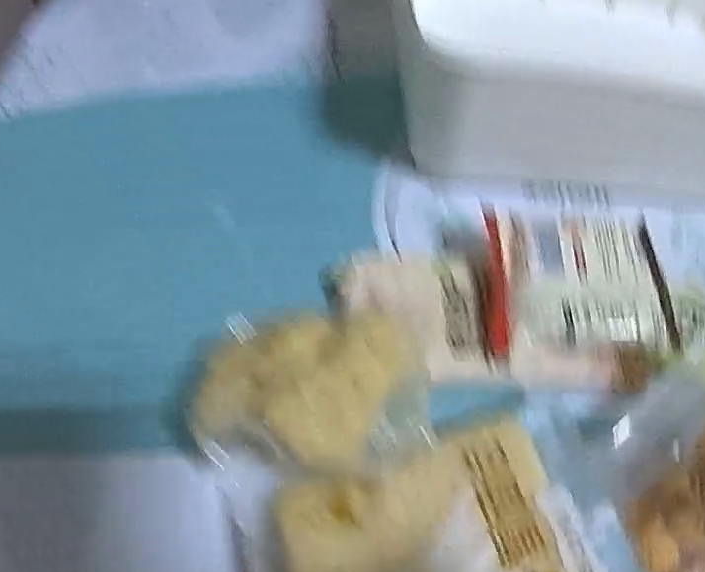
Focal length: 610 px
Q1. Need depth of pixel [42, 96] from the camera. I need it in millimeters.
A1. 391

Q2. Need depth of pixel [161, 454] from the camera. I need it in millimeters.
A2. 250

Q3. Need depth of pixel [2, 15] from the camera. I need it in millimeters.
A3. 1214

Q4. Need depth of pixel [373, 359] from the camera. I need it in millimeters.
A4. 235

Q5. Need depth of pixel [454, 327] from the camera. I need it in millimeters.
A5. 269

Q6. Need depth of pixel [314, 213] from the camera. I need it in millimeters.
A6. 324

